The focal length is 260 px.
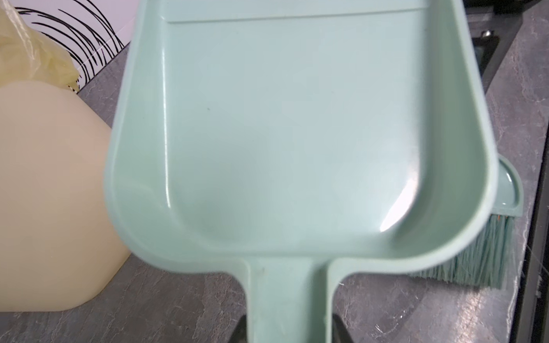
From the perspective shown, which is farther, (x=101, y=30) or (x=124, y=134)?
(x=101, y=30)

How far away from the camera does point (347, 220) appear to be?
0.112m

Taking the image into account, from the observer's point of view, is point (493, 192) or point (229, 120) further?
point (229, 120)

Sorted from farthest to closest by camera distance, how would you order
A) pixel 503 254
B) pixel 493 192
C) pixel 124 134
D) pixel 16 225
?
1. pixel 503 254
2. pixel 16 225
3. pixel 124 134
4. pixel 493 192

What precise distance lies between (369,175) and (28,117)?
234 mm

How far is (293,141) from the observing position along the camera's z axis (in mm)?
121

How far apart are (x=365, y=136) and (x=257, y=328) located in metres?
0.085

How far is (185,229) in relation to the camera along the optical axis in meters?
0.120

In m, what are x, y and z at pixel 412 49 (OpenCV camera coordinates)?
(0.066, -0.054, 0.120)

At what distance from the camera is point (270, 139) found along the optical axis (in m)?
0.122

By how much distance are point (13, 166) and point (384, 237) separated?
0.812ft

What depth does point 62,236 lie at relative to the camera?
245 mm

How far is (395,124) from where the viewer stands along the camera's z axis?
0.116 metres

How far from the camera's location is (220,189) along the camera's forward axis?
0.122 m

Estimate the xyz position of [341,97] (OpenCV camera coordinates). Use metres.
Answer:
(0.032, -0.032, 0.121)

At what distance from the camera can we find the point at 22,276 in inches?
9.05

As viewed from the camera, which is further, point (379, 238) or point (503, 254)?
point (503, 254)

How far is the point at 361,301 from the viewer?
0.839 feet

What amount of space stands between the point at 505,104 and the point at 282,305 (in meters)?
0.403

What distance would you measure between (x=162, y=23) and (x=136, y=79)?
0.127ft

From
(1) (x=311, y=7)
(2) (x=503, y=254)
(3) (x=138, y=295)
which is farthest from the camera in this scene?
(3) (x=138, y=295)

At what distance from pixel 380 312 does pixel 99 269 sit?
0.300m

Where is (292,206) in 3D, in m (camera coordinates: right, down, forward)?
(0.009, 0.015, 0.116)
